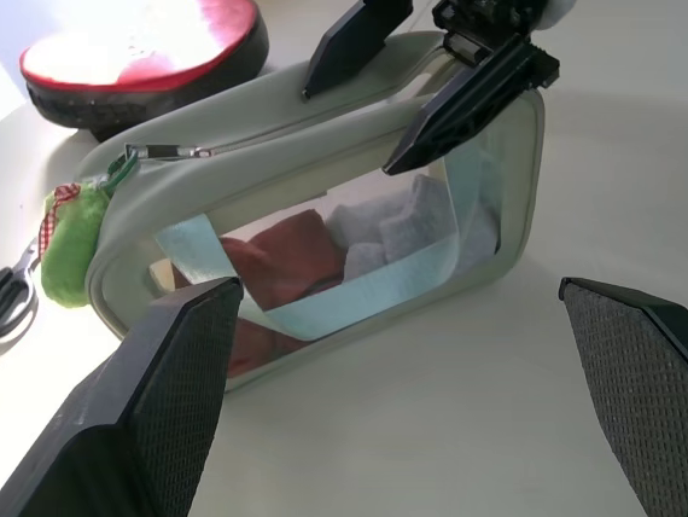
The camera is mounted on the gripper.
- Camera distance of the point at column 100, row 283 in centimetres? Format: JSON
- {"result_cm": 20.9}
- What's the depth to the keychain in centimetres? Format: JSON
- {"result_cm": 20.7}
